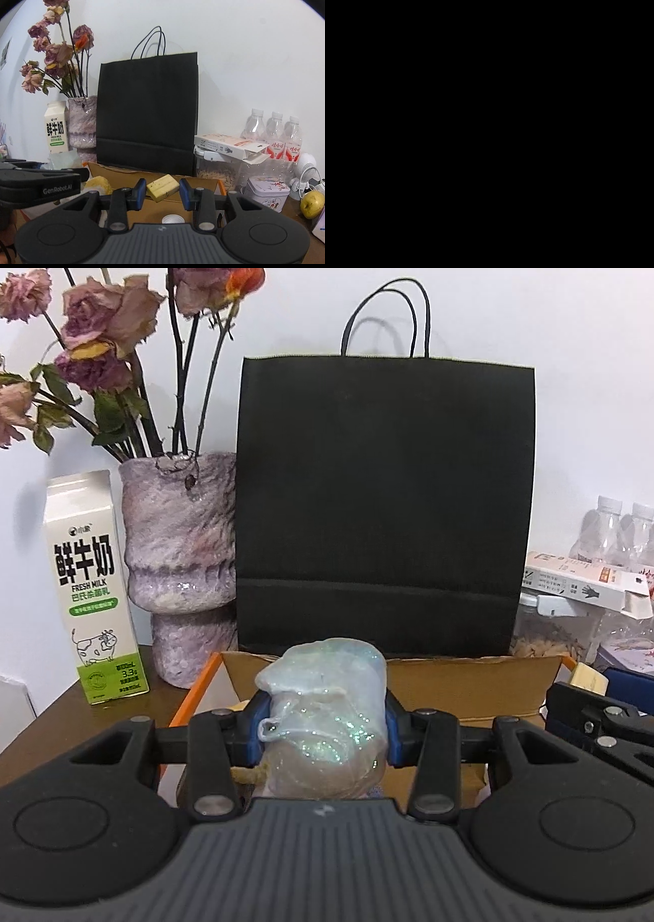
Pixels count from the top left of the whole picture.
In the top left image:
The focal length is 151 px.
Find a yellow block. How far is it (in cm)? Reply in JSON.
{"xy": [162, 187], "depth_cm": 14.4}
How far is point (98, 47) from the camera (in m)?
0.420
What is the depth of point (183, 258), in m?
0.039
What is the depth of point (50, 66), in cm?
25.3
